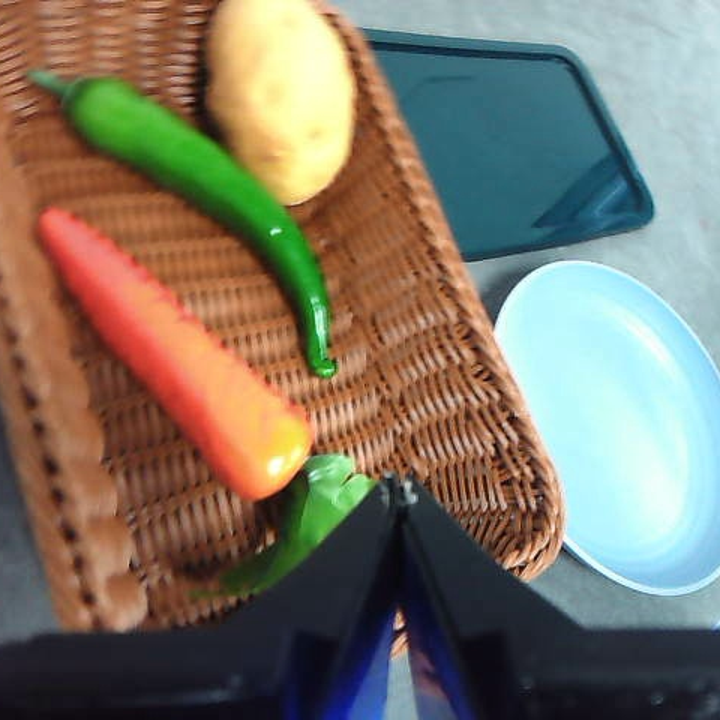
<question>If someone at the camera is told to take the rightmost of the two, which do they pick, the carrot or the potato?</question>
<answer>the potato</answer>
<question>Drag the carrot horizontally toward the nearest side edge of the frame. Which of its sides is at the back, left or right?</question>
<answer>right</answer>
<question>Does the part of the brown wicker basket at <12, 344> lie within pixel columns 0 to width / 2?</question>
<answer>yes</answer>
